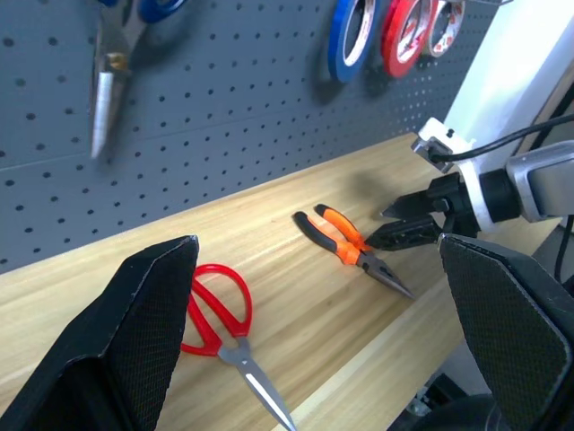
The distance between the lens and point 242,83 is 13.6 in.
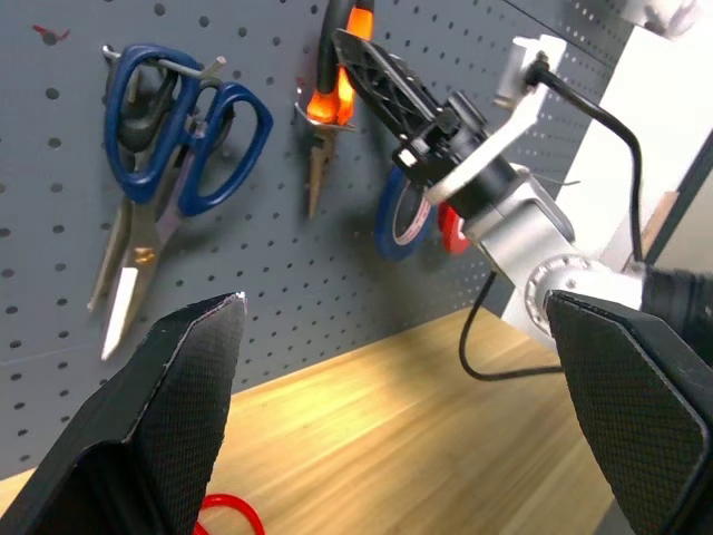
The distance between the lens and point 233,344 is 3.8 in.
